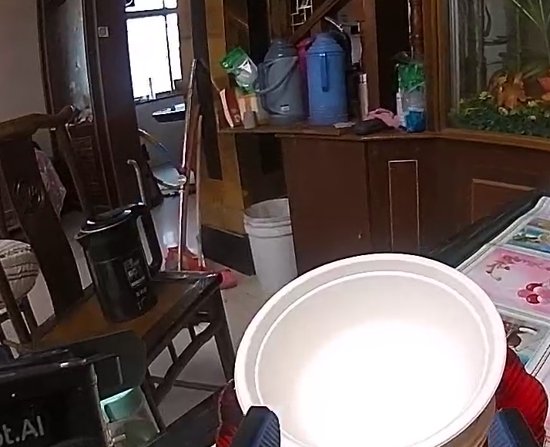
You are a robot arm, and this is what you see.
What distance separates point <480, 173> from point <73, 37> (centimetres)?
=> 409.7 centimetres
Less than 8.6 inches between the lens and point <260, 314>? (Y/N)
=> N
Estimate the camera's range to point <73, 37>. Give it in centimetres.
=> 407.4 centimetres
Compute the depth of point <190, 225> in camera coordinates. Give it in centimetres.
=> 253.4 centimetres
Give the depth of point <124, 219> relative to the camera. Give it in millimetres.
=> 1071 millimetres
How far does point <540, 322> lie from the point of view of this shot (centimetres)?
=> 38.2 centimetres
